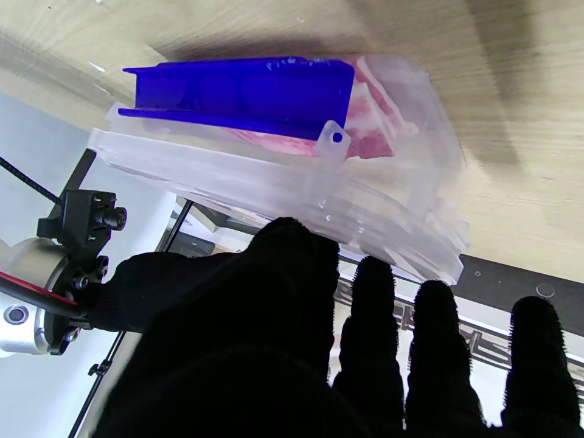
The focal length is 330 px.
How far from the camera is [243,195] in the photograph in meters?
0.143

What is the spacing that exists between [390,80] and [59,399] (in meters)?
1.516

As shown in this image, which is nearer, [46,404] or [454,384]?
[454,384]

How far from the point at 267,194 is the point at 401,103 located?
65mm

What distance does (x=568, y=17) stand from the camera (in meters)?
0.079

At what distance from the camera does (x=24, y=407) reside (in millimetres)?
1158

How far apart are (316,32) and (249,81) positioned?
1.28 inches

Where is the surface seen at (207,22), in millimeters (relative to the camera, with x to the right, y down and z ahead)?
(-37, -88, 155)

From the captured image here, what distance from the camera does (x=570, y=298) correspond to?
1.286 ft

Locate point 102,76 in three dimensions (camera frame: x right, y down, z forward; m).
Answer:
(-0.155, -0.118, 0.299)

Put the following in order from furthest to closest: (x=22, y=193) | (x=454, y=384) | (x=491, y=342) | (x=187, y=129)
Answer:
(x=22, y=193)
(x=491, y=342)
(x=187, y=129)
(x=454, y=384)

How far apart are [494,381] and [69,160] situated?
1253 millimetres

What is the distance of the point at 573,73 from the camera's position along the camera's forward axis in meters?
0.095

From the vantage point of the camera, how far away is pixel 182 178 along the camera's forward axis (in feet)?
0.565

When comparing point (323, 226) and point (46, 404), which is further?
point (46, 404)

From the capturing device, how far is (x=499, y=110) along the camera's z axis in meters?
0.128

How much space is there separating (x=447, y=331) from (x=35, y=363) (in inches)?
55.43

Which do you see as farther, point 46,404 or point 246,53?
point 46,404

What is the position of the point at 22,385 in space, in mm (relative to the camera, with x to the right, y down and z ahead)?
(-827, 517, 1147)

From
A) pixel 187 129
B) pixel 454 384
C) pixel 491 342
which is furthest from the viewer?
pixel 491 342

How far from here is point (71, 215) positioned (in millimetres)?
270

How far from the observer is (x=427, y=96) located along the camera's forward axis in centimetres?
12.9

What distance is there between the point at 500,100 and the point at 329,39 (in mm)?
72
